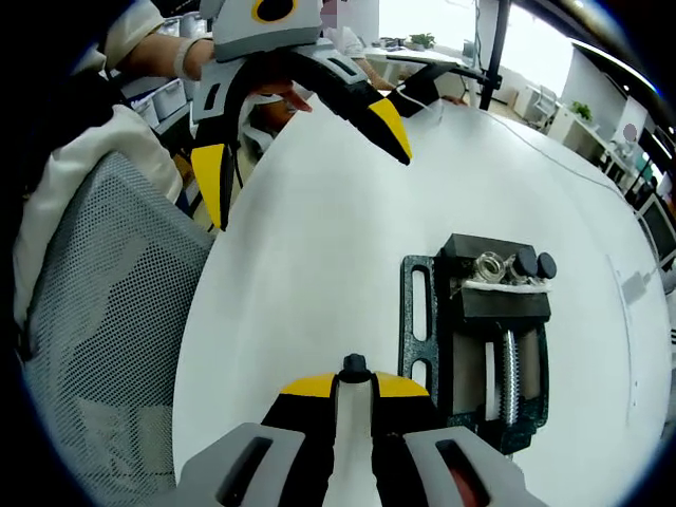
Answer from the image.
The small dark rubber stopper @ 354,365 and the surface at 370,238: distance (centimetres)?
11.3
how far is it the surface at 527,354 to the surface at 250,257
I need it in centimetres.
24.2
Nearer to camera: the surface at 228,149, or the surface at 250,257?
surface at 228,149
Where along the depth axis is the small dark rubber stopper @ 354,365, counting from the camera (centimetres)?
12.3
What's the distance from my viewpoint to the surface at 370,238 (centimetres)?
19.7
